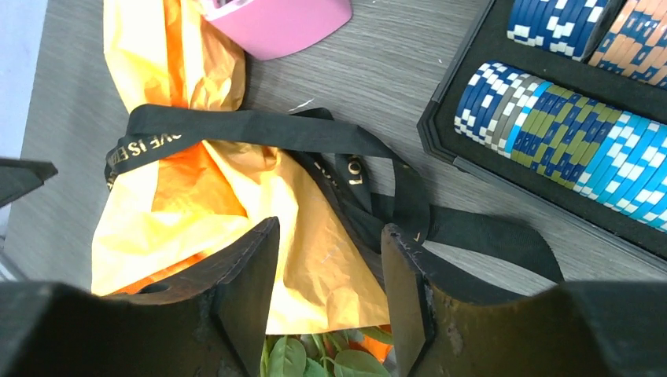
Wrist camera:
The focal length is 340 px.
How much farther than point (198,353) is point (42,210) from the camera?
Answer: 16.0 in
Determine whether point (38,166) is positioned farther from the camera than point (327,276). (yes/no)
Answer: yes
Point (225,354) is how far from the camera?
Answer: 3.0 in
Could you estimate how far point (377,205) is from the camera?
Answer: 10.0 in
